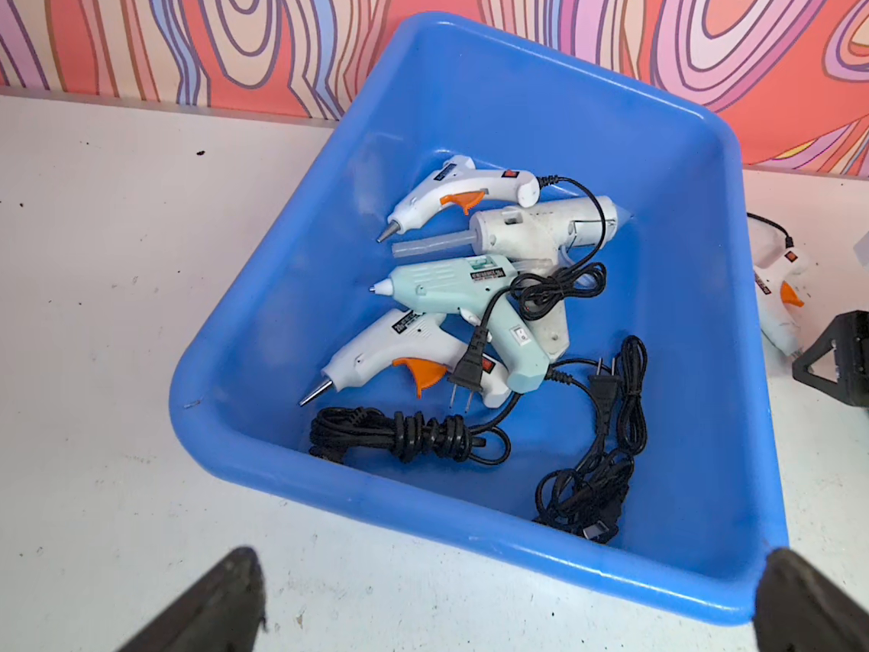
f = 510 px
Q1. If I jog the gripper right, will it be heading away from the teal glue gun located at <456, 284>?
a: No b: Yes
A1. b

Q2. Which way, up or down in the image, would the small white glue gun located at <461, 185> have to slide to end up at the teal glue gun located at <456, 284>?
a: up b: down
A2. b

Q3. Does the gripper have to shift right to be in line with the small white glue gun located at <461, 185>, which stays put?
a: Yes b: No
A3. b

